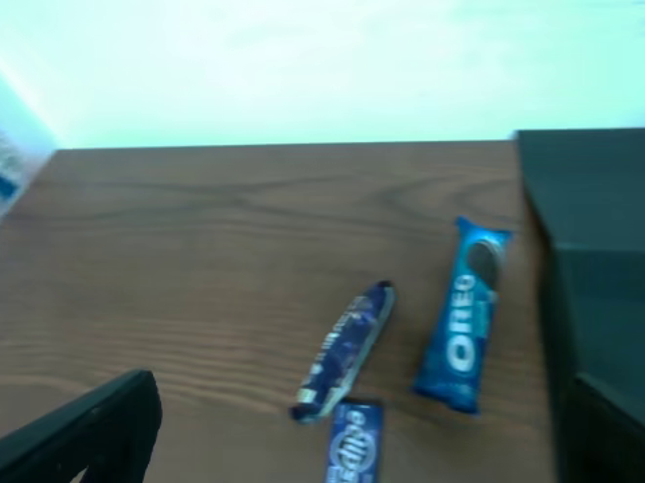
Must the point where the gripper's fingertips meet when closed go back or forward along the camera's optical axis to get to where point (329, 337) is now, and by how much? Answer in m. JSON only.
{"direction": "forward", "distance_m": 0.294}

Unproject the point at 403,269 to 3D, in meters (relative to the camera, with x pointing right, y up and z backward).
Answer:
(0.084, -0.028, -0.443)

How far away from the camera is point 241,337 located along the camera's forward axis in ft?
1.421

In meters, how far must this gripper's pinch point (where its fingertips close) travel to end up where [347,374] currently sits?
0.285

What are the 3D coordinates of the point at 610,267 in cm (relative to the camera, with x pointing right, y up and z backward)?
(23.5, -2.1, -33.7)

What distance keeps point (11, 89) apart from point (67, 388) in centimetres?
47.7

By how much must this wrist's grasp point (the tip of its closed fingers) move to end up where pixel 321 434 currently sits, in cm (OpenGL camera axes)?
(-0.6, -12.6, -26.7)

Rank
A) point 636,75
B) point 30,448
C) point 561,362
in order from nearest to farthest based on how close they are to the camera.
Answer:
point 30,448
point 561,362
point 636,75

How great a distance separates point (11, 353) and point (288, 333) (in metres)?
0.299

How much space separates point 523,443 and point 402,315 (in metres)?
0.145

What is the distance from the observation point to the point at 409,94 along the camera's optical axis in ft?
1.785

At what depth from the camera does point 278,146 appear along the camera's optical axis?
0.603 metres

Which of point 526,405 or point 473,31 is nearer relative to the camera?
point 526,405

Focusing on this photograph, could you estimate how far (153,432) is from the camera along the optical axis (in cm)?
9.8

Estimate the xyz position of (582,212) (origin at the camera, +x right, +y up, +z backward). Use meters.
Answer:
(0.235, 0.026, -0.376)

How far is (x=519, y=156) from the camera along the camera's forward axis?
1.659 ft

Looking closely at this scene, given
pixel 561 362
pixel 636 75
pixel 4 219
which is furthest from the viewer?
pixel 4 219

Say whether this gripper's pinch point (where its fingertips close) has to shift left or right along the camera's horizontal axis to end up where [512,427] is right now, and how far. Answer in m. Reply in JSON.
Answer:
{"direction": "right", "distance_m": 0.145}

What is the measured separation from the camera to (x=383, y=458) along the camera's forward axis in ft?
1.118

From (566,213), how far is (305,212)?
10.92 inches

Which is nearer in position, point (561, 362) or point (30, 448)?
point (30, 448)

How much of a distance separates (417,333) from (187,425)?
22.0cm

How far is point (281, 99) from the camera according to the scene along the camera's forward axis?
589 millimetres

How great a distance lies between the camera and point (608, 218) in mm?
360

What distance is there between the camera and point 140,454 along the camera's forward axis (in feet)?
0.301

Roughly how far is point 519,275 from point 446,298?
3.70 inches

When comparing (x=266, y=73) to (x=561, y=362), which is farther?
(x=266, y=73)
